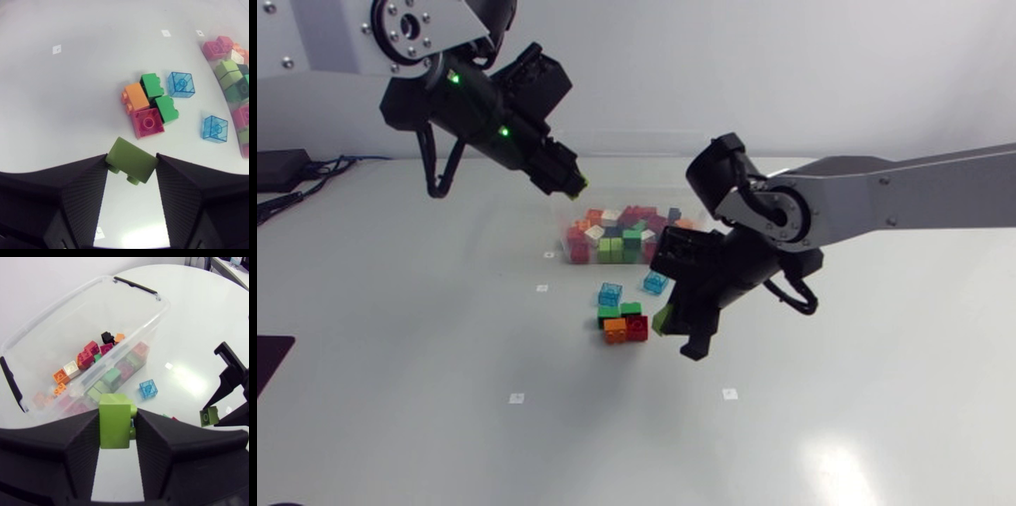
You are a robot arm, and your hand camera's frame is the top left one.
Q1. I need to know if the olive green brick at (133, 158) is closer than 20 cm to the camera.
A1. Yes

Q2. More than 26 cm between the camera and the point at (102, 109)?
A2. No

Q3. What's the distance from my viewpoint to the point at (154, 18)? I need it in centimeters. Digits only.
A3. 26.1

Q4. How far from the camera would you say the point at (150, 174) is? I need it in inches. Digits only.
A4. 3.9

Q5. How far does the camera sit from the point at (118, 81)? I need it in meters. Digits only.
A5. 0.219

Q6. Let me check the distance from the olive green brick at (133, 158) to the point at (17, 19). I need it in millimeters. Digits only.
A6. 404

